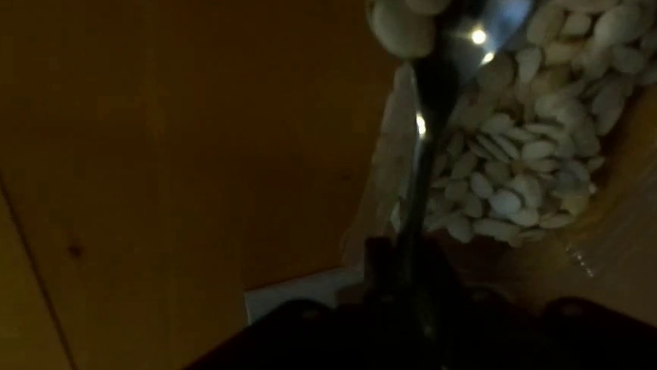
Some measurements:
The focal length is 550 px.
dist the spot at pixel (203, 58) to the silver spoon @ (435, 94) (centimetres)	14.1
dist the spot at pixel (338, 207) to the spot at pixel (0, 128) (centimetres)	18.0
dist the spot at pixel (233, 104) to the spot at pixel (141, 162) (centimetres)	5.8
